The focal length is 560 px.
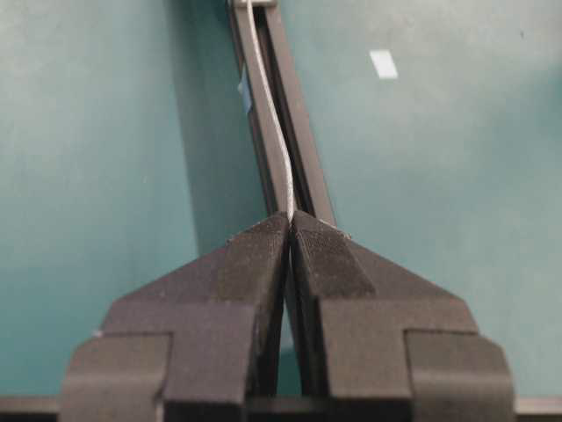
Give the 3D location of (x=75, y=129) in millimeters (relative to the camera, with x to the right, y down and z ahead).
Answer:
(-86, -34, 245)

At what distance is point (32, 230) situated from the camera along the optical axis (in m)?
0.22

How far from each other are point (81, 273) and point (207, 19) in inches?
8.20

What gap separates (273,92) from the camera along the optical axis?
224 millimetres

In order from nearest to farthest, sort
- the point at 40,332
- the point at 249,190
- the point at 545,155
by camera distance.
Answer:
the point at 40,332 → the point at 249,190 → the point at 545,155

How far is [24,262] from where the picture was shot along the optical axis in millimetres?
213

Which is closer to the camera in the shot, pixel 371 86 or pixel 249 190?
pixel 249 190

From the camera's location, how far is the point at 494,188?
0.26 m

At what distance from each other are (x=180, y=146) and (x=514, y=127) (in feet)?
0.54

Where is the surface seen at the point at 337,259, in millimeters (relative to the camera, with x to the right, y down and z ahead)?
(10, 8, 88)

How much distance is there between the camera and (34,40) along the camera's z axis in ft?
0.87

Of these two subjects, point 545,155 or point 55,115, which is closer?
point 55,115

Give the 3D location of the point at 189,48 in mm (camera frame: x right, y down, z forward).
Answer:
(-41, -78, 275)

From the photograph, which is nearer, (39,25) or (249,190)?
(249,190)

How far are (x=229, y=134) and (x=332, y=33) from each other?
8.7 centimetres

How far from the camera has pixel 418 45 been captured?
0.30 m

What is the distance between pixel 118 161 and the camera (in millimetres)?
240

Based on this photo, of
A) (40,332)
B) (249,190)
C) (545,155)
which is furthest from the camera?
(545,155)

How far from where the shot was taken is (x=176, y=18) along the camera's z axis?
0.932 ft

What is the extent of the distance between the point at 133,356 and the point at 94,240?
0.17 metres

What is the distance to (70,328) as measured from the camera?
3.90 inches

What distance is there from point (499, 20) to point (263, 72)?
16.7 centimetres

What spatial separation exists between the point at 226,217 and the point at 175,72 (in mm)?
81
